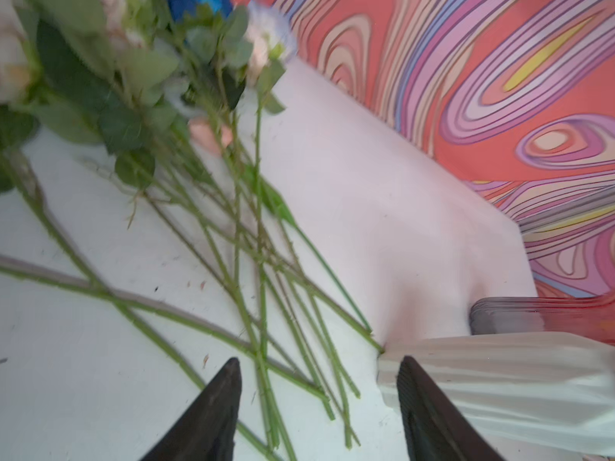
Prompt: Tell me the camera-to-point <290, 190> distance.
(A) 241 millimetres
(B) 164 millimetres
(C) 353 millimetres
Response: C

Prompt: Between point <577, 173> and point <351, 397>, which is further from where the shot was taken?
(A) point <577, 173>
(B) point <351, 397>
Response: A

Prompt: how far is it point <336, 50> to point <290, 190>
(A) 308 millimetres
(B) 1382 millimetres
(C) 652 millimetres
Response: A

